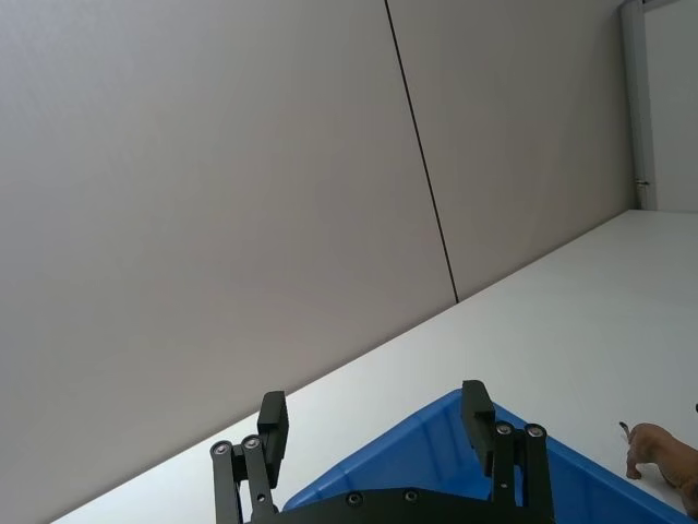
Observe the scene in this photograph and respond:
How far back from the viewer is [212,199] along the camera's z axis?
0.468 m

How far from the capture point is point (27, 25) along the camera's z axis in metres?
0.377

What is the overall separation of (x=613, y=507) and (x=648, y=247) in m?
0.525

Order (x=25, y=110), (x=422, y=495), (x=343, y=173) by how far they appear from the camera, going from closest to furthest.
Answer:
(x=422, y=495) → (x=25, y=110) → (x=343, y=173)

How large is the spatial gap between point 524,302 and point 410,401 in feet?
0.774

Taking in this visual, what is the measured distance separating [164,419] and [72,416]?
3.49 inches

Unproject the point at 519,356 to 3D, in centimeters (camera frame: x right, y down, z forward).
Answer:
(19.2, 11.5, 48.7)

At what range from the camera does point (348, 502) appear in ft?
0.404

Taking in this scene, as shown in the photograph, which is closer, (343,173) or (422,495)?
(422,495)

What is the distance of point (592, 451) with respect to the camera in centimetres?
34.6

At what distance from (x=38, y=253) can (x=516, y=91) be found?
0.636m

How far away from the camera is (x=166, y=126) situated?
0.438m

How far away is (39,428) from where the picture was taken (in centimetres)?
42.0

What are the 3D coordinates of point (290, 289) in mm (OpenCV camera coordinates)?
(-73, 42, 525)

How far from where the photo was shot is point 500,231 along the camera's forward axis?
0.666 metres

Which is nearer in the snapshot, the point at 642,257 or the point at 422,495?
the point at 422,495

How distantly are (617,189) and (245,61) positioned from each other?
683 millimetres

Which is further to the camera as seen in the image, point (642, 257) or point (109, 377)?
point (642, 257)

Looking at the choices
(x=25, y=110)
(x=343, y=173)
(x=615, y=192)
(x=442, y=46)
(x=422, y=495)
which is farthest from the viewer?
(x=615, y=192)

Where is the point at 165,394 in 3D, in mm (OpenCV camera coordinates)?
(-205, 154, 473)

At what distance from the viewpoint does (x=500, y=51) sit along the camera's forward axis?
2.000ft

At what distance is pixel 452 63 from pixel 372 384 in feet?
1.422

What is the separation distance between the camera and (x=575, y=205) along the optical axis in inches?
28.84
